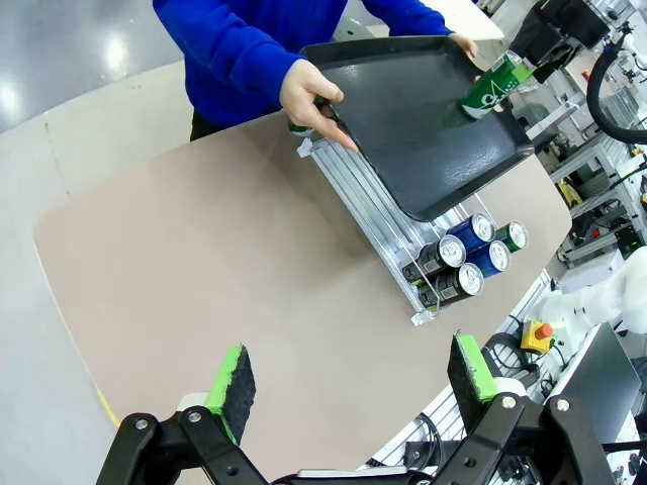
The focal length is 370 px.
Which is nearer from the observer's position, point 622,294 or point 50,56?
point 622,294

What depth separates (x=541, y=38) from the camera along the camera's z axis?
0.368 meters

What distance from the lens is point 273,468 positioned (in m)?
0.460

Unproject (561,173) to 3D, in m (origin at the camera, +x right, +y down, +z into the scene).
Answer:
(1.496, -0.464, 1.926)

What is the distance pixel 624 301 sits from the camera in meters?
0.655

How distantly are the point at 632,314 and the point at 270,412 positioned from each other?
0.788 m

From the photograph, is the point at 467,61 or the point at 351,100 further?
the point at 467,61

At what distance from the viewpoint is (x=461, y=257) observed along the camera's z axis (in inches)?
21.19

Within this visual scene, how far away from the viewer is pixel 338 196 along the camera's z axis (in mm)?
647

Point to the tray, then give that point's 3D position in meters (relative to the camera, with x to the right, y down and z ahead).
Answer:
(404,110), at (0.123, -0.206, 0.518)

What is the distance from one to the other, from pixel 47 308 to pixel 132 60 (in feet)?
4.354

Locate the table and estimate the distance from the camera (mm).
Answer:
(202, 262), 525 mm

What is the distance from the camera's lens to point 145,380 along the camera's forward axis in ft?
1.448

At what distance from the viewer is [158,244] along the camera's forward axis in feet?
1.670

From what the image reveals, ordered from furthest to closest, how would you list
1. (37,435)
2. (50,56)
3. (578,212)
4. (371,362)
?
1. (578,212)
2. (50,56)
3. (37,435)
4. (371,362)

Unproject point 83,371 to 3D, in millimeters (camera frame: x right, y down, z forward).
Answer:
(-877, 455, 1085)

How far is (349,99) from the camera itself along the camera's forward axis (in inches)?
19.14

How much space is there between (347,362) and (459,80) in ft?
1.747

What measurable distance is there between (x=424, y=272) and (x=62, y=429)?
1347mm
